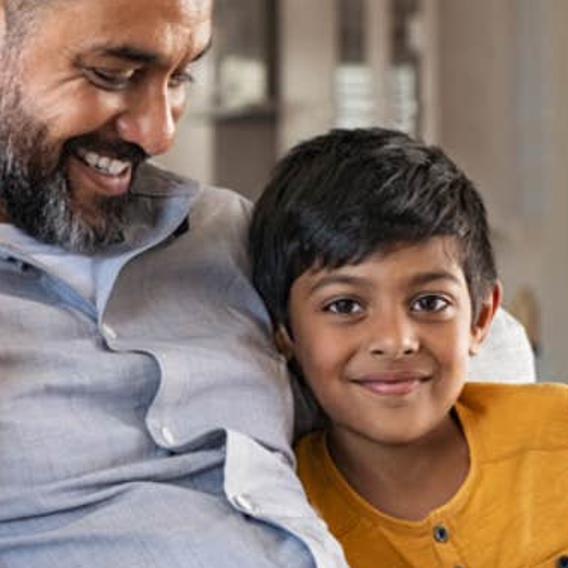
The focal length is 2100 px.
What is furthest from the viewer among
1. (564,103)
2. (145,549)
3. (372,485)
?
(564,103)

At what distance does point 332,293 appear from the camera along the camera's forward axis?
188 centimetres

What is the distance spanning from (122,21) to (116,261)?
8.1 inches

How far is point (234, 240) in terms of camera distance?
6.51ft

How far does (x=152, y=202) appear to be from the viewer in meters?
1.94

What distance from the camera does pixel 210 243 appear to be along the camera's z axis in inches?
77.1

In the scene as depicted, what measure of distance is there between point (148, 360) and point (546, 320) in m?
5.69

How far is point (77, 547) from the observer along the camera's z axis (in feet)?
5.32

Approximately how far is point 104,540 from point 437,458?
16.3 inches

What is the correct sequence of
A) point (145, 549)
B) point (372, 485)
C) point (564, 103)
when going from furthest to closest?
point (564, 103)
point (372, 485)
point (145, 549)

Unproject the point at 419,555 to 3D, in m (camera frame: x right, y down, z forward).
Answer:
(0.12, 0.24, 1.86)

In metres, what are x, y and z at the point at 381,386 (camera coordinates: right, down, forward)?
(0.09, 0.09, 1.86)

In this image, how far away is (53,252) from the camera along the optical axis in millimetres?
1846

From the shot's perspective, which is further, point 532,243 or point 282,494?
point 532,243

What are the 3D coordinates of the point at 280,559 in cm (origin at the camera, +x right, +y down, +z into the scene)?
(0, 22, 167)

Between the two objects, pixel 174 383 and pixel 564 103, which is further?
pixel 564 103

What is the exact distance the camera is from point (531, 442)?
75.3 inches

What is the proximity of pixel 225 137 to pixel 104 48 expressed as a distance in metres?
6.92

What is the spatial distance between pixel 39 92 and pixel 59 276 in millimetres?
159

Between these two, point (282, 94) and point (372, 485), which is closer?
point (372, 485)

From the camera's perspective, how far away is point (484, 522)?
1.87 m

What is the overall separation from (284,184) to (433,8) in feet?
18.0

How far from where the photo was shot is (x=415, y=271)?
188 cm
